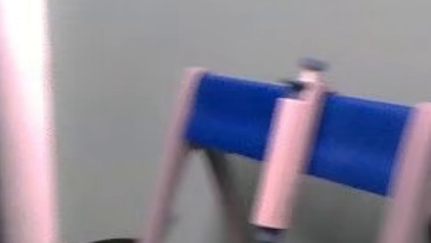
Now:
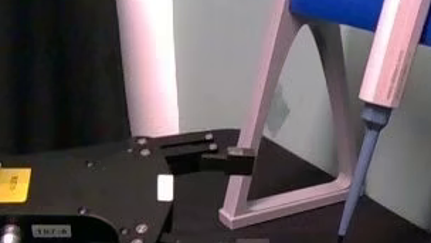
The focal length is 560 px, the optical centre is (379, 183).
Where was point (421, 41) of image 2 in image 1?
[306, 173]
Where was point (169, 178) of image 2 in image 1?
out of view
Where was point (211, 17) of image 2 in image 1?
[92, 130]
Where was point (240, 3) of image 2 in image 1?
[123, 118]
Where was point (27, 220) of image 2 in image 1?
out of view
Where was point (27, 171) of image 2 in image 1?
out of view
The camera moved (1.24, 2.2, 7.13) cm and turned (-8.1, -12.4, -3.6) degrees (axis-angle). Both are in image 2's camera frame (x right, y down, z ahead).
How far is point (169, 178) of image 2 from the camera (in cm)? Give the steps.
Match in image 1: out of view, so can't triangulate
Estimated depth: about 32.0 cm
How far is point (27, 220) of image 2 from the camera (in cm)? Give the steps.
Match in image 1: out of view, so can't triangulate
Estimated depth: about 28.0 cm
